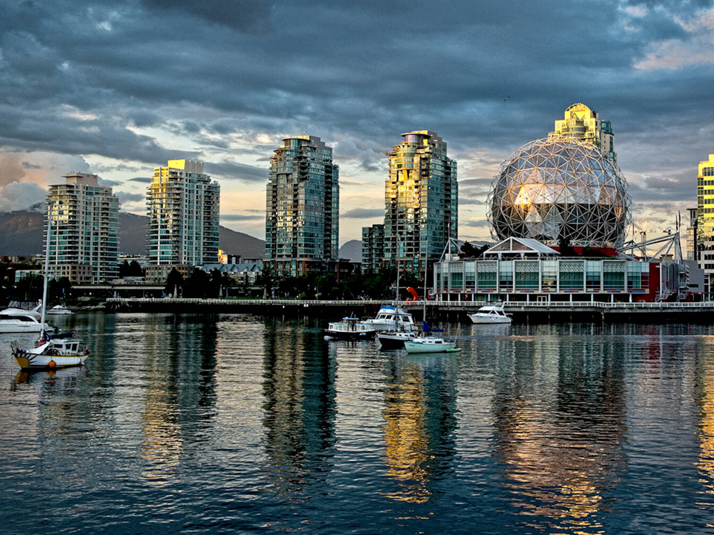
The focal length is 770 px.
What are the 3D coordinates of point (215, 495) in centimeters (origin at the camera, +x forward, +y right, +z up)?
(3125, -574, -924)

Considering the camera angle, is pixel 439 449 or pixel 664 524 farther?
pixel 439 449

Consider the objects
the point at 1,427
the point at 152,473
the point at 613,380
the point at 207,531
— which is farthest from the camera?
the point at 613,380

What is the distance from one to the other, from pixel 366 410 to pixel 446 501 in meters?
18.9

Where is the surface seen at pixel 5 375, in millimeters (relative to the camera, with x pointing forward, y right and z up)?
(66633, -30194, -9284)

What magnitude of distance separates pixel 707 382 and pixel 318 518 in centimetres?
4546

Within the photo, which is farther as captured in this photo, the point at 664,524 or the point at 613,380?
the point at 613,380

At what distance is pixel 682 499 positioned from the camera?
30.6 m

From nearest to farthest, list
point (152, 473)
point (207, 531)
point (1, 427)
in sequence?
1. point (207, 531)
2. point (152, 473)
3. point (1, 427)

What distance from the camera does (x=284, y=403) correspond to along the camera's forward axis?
5142 centimetres

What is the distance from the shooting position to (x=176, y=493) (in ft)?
103

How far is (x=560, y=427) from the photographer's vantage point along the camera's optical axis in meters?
43.9

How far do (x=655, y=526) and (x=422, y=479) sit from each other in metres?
9.81

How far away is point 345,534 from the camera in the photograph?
88.6 ft

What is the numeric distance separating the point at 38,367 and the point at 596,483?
172ft

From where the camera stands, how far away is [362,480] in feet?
109

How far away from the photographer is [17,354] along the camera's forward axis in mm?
67692

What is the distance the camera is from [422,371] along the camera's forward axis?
229 feet

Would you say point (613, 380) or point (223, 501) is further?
point (613, 380)

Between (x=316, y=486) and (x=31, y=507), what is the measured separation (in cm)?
1116

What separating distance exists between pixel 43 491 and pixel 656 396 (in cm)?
4159

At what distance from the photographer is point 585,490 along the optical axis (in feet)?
104

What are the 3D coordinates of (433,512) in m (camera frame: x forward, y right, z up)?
(29.21, 2.92, -9.36)
